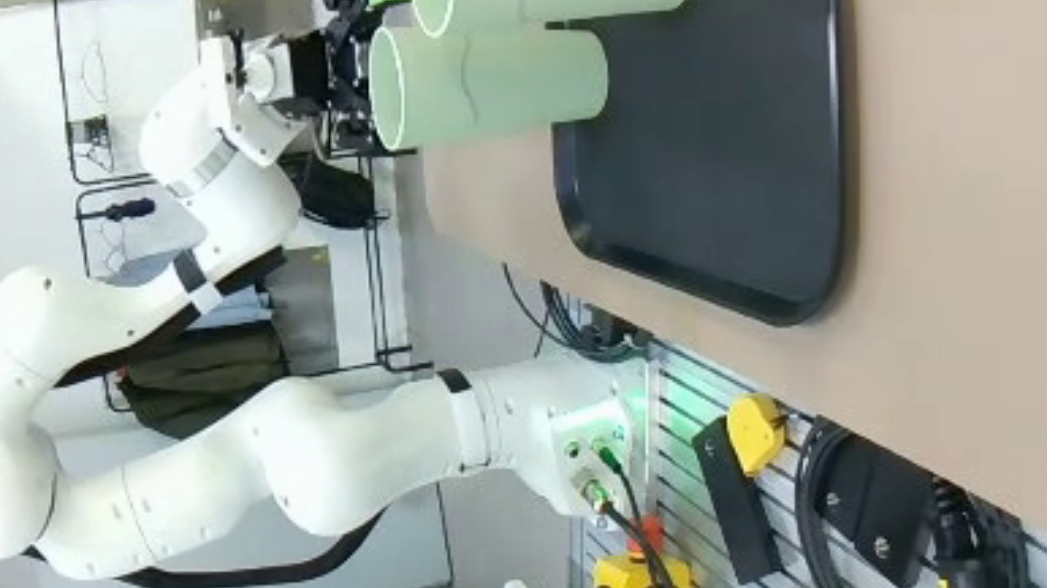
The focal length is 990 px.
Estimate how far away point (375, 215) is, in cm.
434.3
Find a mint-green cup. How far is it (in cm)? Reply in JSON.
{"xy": [489, 82], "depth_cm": 64.1}
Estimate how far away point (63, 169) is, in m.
4.056
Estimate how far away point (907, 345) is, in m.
0.439
